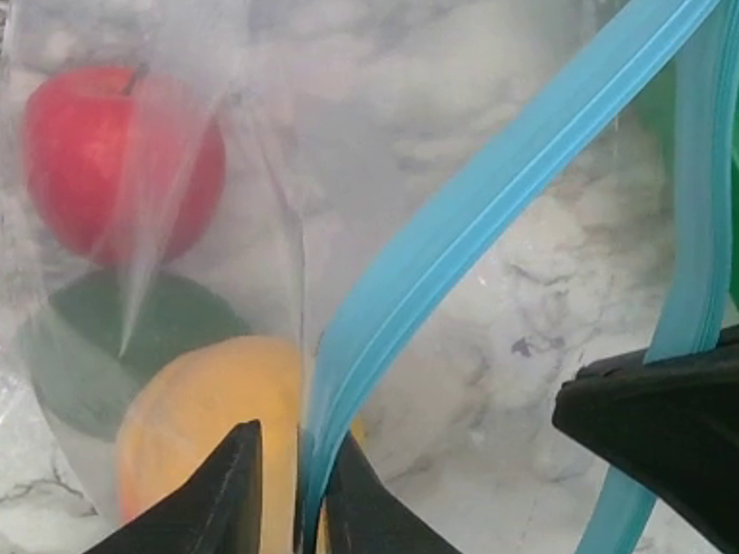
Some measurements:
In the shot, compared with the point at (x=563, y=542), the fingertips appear higher.
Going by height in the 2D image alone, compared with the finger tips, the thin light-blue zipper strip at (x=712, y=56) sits higher.
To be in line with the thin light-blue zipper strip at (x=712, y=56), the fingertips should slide 3 inches right.
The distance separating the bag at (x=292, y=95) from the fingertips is 9 inches.
